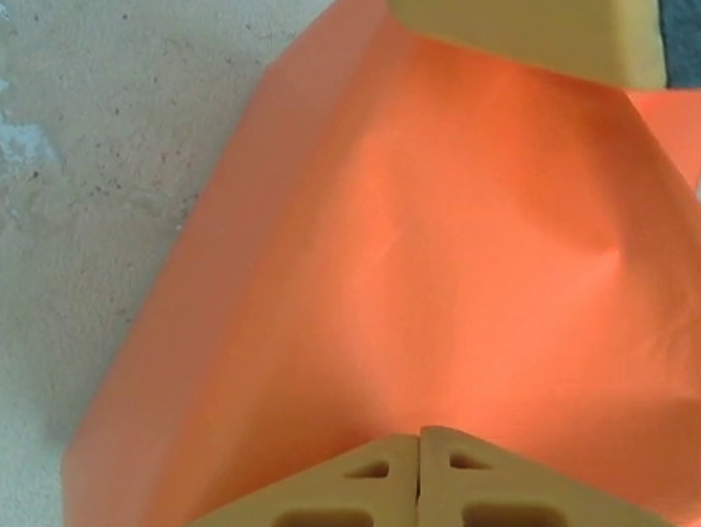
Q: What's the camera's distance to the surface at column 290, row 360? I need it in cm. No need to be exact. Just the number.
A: 10
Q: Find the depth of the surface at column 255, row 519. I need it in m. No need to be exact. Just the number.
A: 0.07
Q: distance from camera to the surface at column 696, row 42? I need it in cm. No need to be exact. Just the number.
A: 8
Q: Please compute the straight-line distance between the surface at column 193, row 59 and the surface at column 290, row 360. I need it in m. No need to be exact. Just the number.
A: 0.17
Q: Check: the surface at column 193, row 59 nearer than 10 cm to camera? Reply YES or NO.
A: NO
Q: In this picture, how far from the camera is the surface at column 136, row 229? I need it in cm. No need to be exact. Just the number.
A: 24
